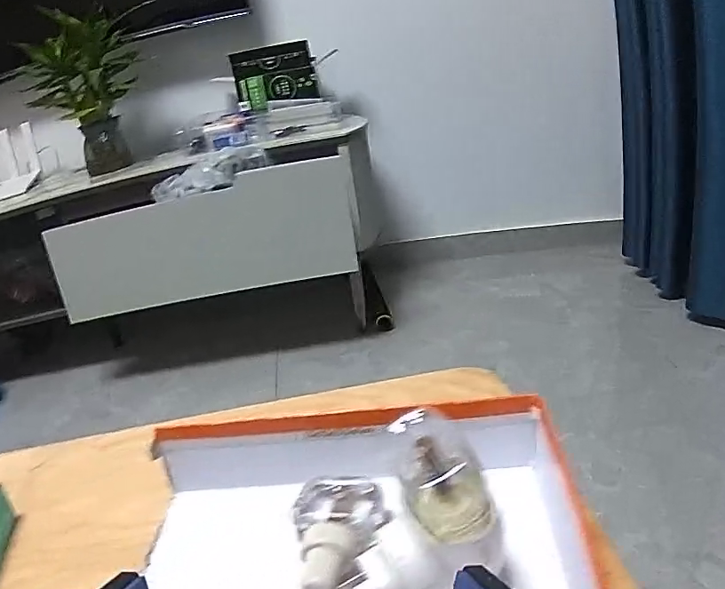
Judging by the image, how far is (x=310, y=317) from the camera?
1.594 meters

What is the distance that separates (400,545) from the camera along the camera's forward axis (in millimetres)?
277

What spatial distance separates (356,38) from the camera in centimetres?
158.9

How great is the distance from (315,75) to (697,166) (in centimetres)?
89.0

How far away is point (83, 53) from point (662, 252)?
1.395 metres

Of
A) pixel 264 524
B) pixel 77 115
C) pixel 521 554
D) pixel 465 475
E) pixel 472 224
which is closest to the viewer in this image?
pixel 465 475

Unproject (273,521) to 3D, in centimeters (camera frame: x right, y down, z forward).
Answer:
(-5.1, 12.9, 36.2)

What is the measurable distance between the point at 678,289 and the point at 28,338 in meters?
1.688

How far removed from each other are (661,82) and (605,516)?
0.998m

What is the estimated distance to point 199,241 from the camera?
1.270 m

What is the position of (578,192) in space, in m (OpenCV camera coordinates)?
(0.601, -0.301, 1.779)

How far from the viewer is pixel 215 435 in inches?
15.09

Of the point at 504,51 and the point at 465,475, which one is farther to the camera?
the point at 504,51

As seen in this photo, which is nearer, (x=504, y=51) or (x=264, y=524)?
(x=264, y=524)

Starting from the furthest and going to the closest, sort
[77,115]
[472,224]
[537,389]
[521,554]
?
[472,224] → [77,115] → [537,389] → [521,554]

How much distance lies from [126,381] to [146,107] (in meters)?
0.710

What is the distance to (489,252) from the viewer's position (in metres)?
1.840

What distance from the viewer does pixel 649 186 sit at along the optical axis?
1538 mm

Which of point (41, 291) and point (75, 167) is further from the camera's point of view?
point (75, 167)

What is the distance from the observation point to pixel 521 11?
5.151ft

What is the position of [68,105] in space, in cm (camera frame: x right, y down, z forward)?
(-64.4, -45.5, 136.3)

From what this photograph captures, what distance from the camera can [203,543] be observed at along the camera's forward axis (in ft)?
1.147

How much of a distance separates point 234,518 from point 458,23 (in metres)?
1.505
